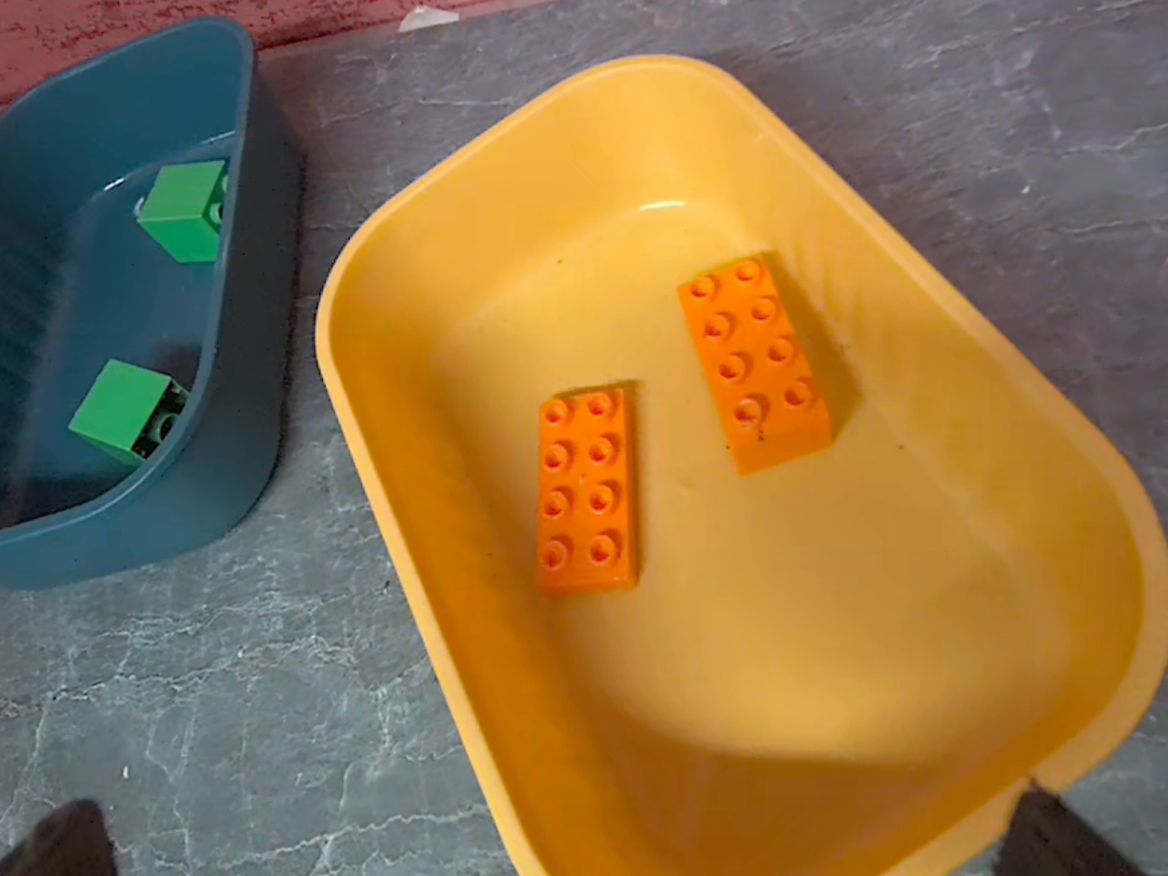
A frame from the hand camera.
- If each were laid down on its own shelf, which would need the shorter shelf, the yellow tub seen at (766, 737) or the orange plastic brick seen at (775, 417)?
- The orange plastic brick.
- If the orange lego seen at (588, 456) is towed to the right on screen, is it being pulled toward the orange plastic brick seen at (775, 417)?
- Yes.
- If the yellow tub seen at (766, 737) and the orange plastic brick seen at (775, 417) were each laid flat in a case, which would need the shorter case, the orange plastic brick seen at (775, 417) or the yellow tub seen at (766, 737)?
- The orange plastic brick.
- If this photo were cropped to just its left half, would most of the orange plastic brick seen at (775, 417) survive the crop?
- No.
